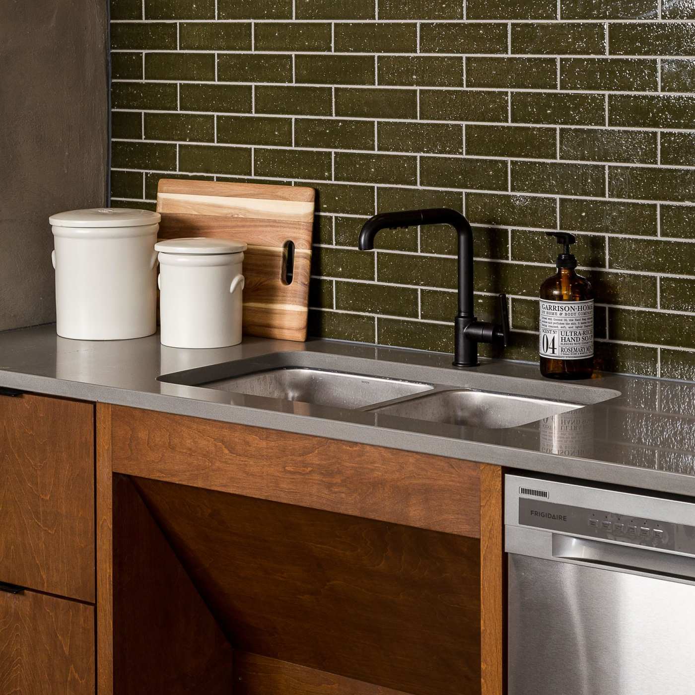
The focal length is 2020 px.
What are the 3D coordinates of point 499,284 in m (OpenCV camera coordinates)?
(0.30, -0.13, 4.02)

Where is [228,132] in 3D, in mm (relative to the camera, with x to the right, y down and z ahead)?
(-273, -492, 4616)

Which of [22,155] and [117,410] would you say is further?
[22,155]

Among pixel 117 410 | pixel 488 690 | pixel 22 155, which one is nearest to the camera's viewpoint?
pixel 488 690

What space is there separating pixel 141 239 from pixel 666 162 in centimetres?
128

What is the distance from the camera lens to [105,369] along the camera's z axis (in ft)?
12.7

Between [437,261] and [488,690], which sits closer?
[488,690]

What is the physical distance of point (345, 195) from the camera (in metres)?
4.34

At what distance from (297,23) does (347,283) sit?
0.57 metres

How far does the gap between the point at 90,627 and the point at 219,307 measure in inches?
30.0

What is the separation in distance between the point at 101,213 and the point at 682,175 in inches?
55.8

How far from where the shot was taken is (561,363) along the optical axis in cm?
370

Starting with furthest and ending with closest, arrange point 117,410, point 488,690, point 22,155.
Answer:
point 22,155
point 117,410
point 488,690

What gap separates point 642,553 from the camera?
2.79m

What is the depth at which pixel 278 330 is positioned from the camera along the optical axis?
4.45 m

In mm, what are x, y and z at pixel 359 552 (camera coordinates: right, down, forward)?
(19, 340, 3337)

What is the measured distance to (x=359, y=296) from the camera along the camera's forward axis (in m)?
4.37

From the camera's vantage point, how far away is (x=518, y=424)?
3752mm

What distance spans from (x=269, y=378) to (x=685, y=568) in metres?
1.55

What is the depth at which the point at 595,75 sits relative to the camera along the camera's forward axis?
3714mm

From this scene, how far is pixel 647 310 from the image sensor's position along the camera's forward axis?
147 inches

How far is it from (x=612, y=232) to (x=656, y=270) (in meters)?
0.12
